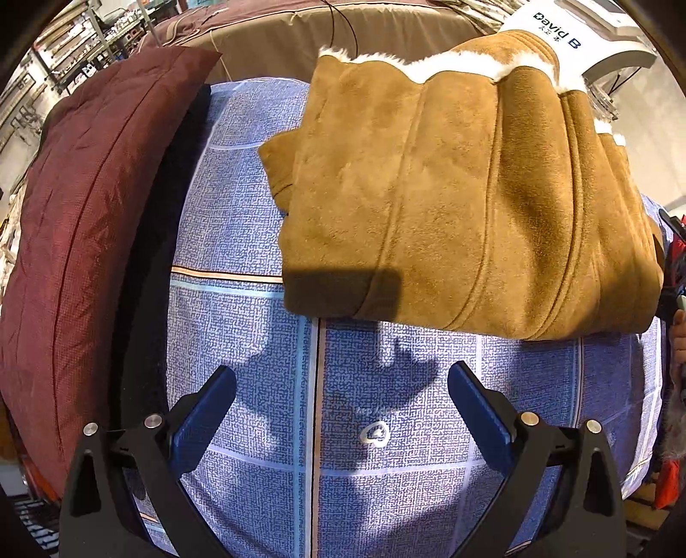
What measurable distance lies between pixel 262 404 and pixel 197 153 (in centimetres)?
29.5

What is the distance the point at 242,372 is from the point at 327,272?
0.126m

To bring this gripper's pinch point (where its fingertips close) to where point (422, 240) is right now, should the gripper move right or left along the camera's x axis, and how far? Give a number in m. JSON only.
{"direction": "right", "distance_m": 0.050}

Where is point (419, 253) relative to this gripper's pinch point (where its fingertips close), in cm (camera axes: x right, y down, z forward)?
(4.8, -5.6, 3.1)

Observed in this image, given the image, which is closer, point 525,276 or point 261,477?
point 525,276

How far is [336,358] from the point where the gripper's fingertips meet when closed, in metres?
0.101

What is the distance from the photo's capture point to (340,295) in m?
0.186

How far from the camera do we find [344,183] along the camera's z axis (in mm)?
169

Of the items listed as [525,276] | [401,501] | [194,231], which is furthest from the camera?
[194,231]

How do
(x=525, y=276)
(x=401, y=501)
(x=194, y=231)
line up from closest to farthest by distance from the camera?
(x=525, y=276)
(x=401, y=501)
(x=194, y=231)

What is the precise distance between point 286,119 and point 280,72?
70.3cm

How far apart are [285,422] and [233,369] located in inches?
2.66

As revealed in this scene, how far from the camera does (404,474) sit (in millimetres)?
202

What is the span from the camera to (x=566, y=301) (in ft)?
0.456

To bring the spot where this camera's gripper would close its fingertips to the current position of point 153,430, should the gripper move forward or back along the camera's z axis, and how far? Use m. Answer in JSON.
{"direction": "back", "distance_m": 0.074}

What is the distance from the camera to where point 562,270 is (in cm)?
12.9

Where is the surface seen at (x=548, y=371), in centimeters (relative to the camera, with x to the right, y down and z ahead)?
(22.8, 9.4, 21.8)

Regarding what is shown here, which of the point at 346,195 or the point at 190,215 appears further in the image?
the point at 190,215

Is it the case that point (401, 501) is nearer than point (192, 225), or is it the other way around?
point (401, 501)

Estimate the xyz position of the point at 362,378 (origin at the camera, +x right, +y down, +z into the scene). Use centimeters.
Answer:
(1.7, 8.0, 22.4)

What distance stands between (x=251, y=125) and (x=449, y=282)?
297mm

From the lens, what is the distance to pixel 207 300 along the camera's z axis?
0.235 metres

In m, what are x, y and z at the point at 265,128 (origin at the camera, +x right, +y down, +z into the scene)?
(-0.096, -0.193, 0.271)

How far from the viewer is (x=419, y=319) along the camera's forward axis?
7.32 inches

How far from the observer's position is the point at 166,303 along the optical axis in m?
0.227

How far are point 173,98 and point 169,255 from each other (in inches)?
6.49

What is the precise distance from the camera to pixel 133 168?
5.98 inches
